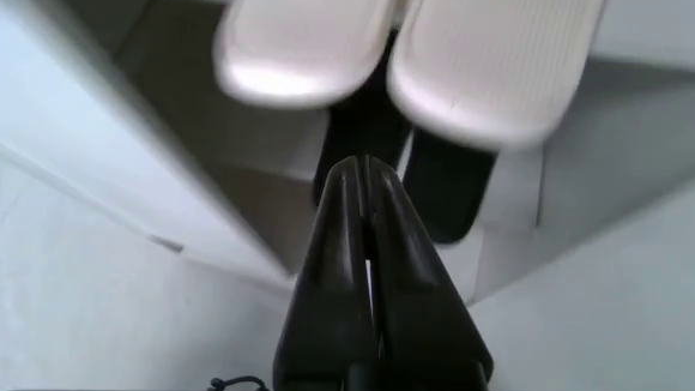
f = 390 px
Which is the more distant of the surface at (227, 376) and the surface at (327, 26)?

The surface at (227, 376)

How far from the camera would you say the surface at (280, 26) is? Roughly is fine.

Roughly 21 cm

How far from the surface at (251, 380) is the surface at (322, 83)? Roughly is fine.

Roughly 61 cm

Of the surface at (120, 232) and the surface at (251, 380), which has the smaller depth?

The surface at (251, 380)

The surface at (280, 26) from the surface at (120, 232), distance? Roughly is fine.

Roughly 76 cm

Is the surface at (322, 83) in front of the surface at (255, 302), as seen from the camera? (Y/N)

Y

